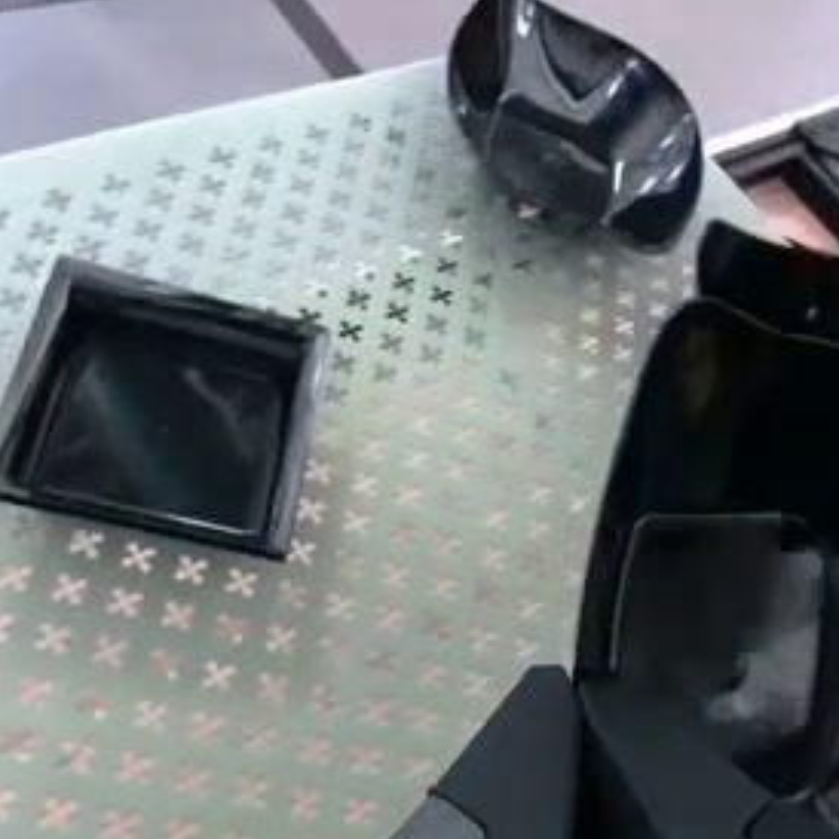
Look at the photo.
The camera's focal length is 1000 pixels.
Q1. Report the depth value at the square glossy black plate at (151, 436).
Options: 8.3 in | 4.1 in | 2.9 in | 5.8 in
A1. 8.3 in

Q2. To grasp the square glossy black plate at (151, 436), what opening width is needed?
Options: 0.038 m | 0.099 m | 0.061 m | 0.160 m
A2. 0.061 m

